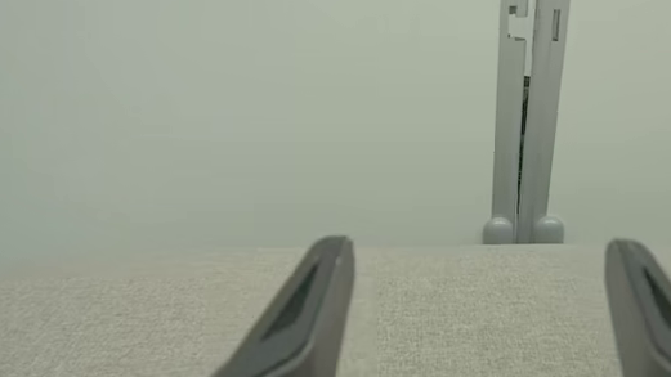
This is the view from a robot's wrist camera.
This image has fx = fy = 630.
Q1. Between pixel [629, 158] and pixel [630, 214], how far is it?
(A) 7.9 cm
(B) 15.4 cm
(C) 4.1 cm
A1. (A)

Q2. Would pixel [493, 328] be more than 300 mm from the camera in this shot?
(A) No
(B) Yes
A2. (B)

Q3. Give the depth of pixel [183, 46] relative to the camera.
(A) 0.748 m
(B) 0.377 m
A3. (A)

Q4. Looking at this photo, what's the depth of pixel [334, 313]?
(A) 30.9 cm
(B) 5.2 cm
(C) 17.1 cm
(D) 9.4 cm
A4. (D)

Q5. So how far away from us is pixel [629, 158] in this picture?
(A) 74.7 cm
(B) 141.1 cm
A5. (A)

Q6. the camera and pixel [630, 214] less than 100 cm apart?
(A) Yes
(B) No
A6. (A)

